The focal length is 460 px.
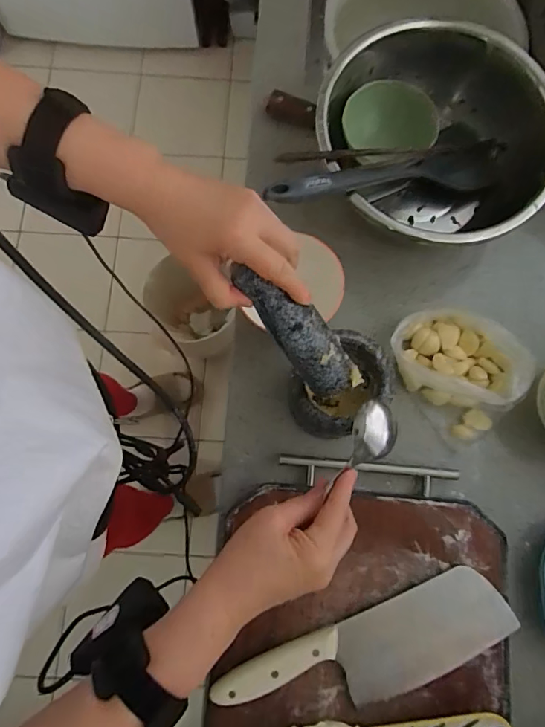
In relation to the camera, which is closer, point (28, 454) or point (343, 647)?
point (28, 454)

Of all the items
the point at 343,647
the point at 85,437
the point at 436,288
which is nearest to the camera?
the point at 85,437

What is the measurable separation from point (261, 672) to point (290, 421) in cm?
24.6

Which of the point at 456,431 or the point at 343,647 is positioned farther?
the point at 456,431

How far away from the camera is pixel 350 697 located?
1.459ft

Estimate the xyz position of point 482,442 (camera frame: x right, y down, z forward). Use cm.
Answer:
(24.3, 9.1, 52.0)

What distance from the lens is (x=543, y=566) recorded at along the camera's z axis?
1.571 feet

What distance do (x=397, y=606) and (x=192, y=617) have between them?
0.249 metres

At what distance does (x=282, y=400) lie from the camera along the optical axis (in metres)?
0.531

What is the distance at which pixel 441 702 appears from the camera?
17.37 inches

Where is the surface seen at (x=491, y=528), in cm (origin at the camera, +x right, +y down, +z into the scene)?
(23.2, 17.5, 47.8)

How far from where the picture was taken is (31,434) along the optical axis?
0.288 metres

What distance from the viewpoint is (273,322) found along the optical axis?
1.191 ft

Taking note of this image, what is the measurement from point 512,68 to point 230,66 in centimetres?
125.0

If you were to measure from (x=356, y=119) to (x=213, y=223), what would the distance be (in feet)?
1.103

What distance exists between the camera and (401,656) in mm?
447

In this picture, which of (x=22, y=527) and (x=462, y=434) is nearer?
(x=22, y=527)

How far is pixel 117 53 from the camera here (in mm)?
1534

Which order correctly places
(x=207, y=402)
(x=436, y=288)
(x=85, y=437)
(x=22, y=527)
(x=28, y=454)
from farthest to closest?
(x=207, y=402) > (x=436, y=288) > (x=85, y=437) > (x=28, y=454) > (x=22, y=527)

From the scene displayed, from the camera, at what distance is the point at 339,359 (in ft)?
1.265

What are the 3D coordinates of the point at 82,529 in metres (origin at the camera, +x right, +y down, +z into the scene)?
(-0.152, 0.132, 0.369)

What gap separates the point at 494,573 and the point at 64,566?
1.346ft

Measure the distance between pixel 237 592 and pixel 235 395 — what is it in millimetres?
255
